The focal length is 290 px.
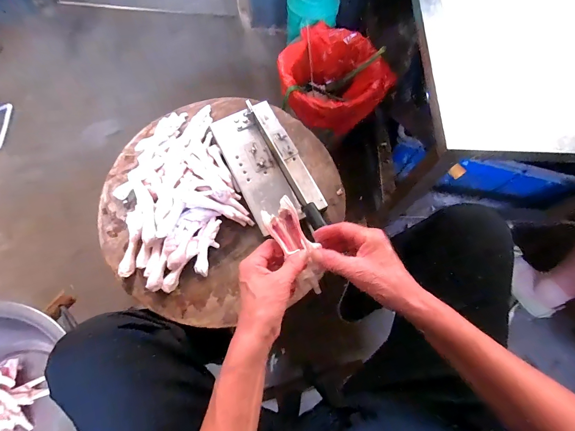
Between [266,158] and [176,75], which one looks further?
[176,75]

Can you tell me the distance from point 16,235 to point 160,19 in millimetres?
879

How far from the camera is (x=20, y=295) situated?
0.834 m

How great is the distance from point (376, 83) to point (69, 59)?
1.095 m

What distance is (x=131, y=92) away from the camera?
106.8 centimetres

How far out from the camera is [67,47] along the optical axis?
1080 millimetres

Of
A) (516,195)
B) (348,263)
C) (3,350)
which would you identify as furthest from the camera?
(516,195)

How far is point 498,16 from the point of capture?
0.718 meters

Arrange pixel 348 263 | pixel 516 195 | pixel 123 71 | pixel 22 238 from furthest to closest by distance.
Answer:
1. pixel 123 71
2. pixel 22 238
3. pixel 516 195
4. pixel 348 263

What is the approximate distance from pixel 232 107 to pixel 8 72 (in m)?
1.022

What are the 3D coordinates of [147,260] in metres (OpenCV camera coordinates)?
(-0.247, 0.079, 0.512)

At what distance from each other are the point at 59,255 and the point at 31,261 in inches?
2.64

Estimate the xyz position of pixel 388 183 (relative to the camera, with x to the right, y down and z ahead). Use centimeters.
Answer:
(28.0, -9.0, 80.8)

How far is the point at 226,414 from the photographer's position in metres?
0.283

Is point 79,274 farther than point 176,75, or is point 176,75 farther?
point 176,75

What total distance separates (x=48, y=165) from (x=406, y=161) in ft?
3.685

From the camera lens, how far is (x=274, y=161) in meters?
0.548

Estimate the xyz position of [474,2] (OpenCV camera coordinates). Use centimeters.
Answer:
(47.2, -54.0, 73.7)

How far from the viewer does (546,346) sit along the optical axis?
2.580ft

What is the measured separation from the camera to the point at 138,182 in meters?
0.543

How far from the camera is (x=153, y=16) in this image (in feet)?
3.548
